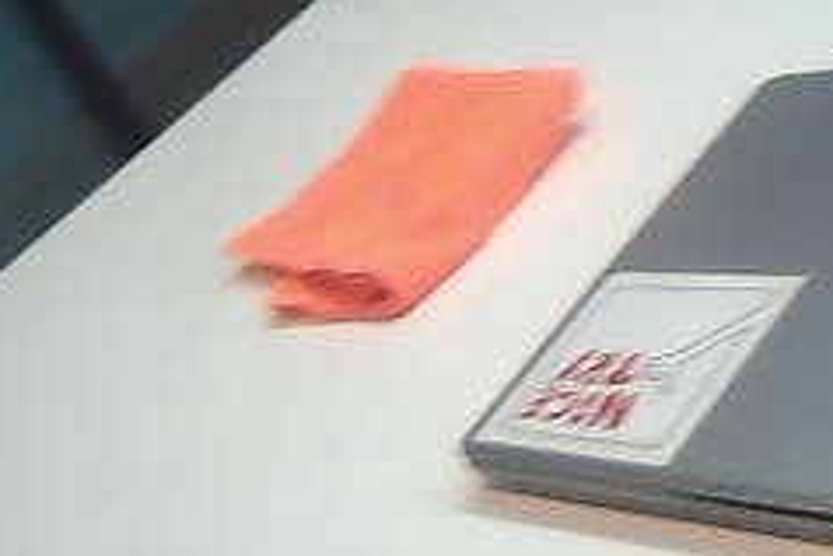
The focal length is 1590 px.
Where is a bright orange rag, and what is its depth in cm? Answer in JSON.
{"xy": [414, 197], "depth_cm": 77.0}
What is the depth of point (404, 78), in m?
0.869
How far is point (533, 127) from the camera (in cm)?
75.5
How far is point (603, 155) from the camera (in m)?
0.738
